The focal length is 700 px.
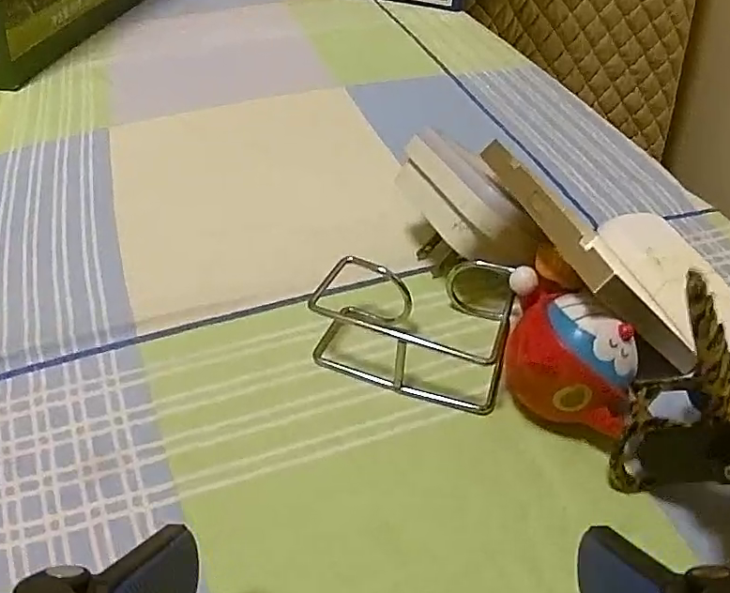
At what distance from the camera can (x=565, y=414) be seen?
22.6 centimetres

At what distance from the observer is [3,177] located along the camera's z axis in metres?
0.34

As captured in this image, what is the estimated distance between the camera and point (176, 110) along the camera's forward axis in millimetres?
396

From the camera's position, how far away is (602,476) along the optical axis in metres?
0.23

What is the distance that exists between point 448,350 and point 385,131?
169mm

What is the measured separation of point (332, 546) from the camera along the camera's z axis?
203mm

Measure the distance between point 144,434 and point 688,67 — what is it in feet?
3.03

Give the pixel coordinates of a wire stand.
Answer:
[398, 351]

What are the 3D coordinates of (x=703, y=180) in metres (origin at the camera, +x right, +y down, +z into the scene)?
(0.478, -0.174, 0.909)

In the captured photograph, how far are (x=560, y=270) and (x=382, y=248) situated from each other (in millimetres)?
95

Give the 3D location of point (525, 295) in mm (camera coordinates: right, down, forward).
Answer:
(57, -1, 245)

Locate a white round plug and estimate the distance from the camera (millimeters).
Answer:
(455, 191), 264 millimeters

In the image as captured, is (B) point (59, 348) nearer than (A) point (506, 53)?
Yes

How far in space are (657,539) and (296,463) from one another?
12.3cm

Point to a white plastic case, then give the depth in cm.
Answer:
(596, 257), 21.6 cm

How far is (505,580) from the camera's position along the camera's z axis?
0.20 m

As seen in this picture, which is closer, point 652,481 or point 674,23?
point 652,481

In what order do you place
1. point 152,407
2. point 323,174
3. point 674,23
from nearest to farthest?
point 152,407, point 323,174, point 674,23

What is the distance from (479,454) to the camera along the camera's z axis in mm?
232

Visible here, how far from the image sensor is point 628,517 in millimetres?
214
